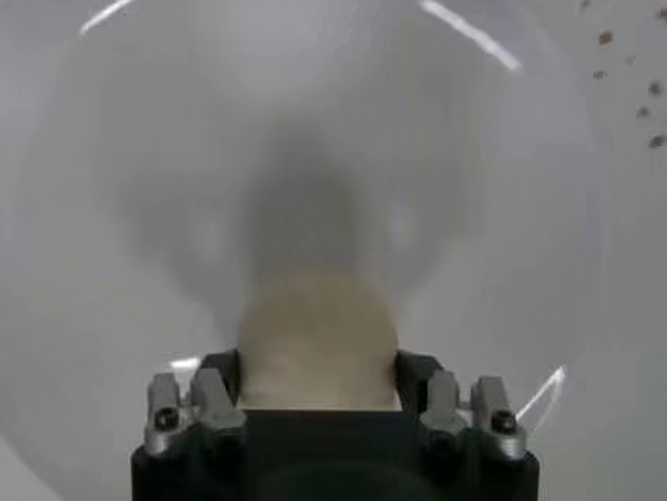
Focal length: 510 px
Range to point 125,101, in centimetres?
23.9 cm
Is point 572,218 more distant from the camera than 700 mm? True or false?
false
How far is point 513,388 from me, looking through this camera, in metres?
0.281 m
